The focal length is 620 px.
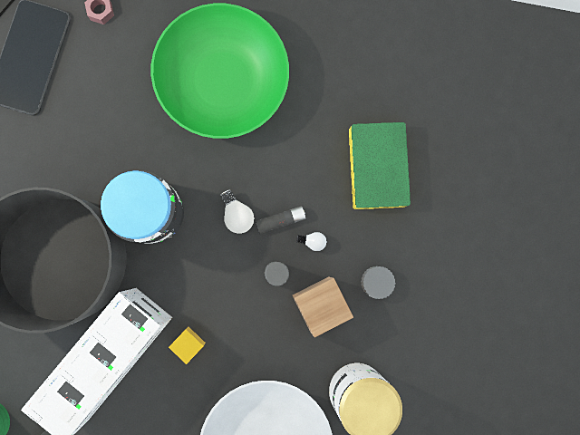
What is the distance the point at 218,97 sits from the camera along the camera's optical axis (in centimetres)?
83.5

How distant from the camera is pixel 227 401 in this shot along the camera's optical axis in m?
0.787

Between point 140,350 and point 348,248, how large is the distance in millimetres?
302

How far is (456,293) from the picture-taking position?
840mm

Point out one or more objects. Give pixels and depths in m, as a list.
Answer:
- sponge (379, 166): 0.817 m
- nut (101, 16): 0.820 m
- bowl (219, 71): 0.838 m
- bulb (313, 241): 0.810 m

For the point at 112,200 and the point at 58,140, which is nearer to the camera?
the point at 112,200

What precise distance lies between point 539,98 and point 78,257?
667mm

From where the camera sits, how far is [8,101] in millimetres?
815

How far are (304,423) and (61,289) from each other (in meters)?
0.363

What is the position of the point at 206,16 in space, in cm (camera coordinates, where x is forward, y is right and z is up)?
(81.3, -11.0, 26.4)

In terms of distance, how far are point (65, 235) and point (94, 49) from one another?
0.831ft

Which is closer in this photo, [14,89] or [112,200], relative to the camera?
[112,200]

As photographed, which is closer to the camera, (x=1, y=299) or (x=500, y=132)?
(x=1, y=299)

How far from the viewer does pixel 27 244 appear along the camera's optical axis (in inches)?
31.83

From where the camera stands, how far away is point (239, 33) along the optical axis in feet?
2.724

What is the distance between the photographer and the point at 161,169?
82.9cm

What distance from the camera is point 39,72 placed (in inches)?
32.27

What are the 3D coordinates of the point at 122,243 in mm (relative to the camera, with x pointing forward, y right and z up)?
(806, -218, -34)
